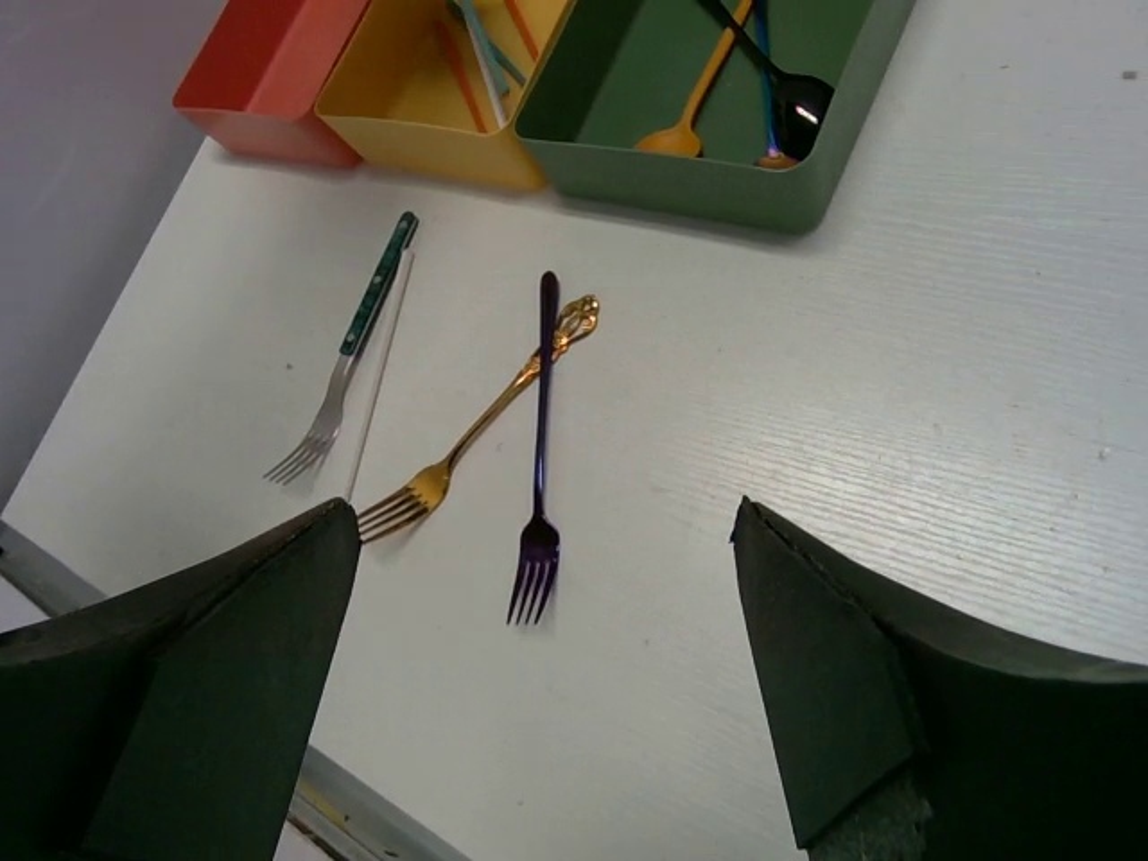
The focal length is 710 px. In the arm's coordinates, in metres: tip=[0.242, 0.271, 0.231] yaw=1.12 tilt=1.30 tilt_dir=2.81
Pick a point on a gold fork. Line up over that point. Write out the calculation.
Gold fork: at (413, 503)
Where the gripper would land: (746, 635)
Gap right in the image ~ -0.192 m
Gap up in the image ~ 0.086 m
Image right, in the arm's axes = (cos(yaw), sin(yaw)) = (cos(1.12), sin(1.12)) = (0.436, 0.900)
Image up, in the arm's axes = (-sin(yaw), cos(yaw)) = (-0.900, 0.436)
Move = gap right * image right + gap up * image up = -0.192 * (0.436, 0.900) + 0.086 * (-0.900, 0.436) = (-0.161, -0.135) m
Goal = tip + move = (0.242, 0.271) + (-0.161, -0.135) = (0.081, 0.136) m
Distance to move = sqrt((-0.161)**2 + (-0.135)**2) = 0.210 m
Lined up before moving (within 0.02 m)? 0.210 >= 0.02, so no
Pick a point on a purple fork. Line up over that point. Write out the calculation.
Purple fork: at (540, 537)
Where the gripper would land: (746, 635)
Gap right in the image ~ -0.107 m
Gap up in the image ~ 0.057 m
Image right, in the arm's axes = (cos(yaw), sin(yaw)) = (cos(1.12), sin(1.12)) = (0.436, 0.900)
Image up, in the arm's axes = (-sin(yaw), cos(yaw)) = (-0.900, 0.436)
Move = gap right * image right + gap up * image up = -0.107 * (0.436, 0.900) + 0.057 * (-0.900, 0.436) = (-0.098, -0.071) m
Goal = tip + move = (0.242, 0.271) + (-0.098, -0.071) = (0.144, 0.200) m
Distance to move = sqrt((-0.098)**2 + (-0.071)**2) = 0.121 m
Lined up before moving (within 0.02 m)? 0.121 >= 0.02, so no
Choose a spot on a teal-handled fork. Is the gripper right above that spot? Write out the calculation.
Teal-handled fork: at (316, 443)
Where the gripper would land: (746, 635)
Gap right in the image ~ -0.278 m
Gap up in the image ~ 0.138 m
Image right, in the arm's axes = (cos(yaw), sin(yaw)) = (cos(1.12), sin(1.12)) = (0.436, 0.900)
Image up, in the arm's axes = (-sin(yaw), cos(yaw)) = (-0.900, 0.436)
Move = gap right * image right + gap up * image up = -0.278 * (0.436, 0.900) + 0.138 * (-0.900, 0.436) = (-0.245, -0.190) m
Goal = tip + move = (0.242, 0.271) + (-0.245, -0.190) = (-0.003, 0.081) m
Distance to move = sqrt((-0.245)**2 + (-0.190)**2) = 0.310 m
Lined up (within 0.02 m)? 0.310 >= 0.02, so no
